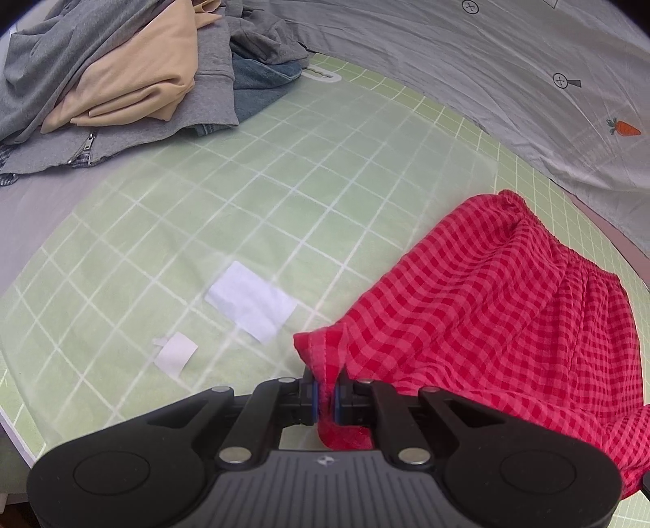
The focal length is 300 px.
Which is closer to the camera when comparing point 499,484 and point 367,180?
point 499,484

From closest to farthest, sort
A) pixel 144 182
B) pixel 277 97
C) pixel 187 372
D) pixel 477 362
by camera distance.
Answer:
1. pixel 187 372
2. pixel 477 362
3. pixel 144 182
4. pixel 277 97

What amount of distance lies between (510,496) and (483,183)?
15.22 inches

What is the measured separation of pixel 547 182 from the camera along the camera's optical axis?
39.7 cm

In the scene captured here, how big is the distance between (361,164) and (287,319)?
0.19 m

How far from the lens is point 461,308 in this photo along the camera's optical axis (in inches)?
8.42

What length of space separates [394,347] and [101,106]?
38.4 cm

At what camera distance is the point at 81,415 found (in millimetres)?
147

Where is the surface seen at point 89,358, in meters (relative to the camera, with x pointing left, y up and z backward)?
(0.168, -0.044, -0.166)

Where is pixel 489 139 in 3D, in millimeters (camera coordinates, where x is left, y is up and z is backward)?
(-277, 266, -407)

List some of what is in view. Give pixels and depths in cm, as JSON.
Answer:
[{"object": "green grid mat", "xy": [263, 209], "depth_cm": 24.7}]

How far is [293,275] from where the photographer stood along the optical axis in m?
0.23

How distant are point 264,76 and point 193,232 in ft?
0.79

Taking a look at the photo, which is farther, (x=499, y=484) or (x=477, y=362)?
(x=477, y=362)

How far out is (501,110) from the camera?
38.5cm

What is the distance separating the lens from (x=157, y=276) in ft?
0.67

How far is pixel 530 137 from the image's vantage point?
1.265 feet

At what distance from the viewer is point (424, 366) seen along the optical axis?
0.643 feet
